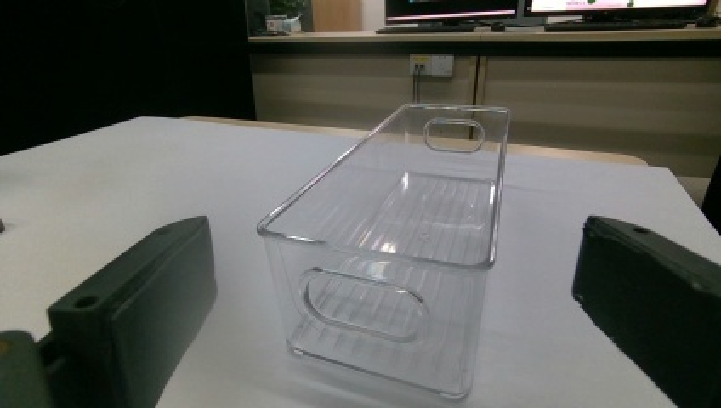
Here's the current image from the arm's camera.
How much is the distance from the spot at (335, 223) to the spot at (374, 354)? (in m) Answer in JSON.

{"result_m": 0.093}

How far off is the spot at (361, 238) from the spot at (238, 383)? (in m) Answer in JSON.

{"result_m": 0.137}

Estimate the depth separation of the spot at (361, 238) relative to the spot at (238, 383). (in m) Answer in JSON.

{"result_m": 0.107}

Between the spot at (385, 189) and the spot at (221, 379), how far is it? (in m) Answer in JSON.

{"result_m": 0.204}

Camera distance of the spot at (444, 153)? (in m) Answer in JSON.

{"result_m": 0.386}

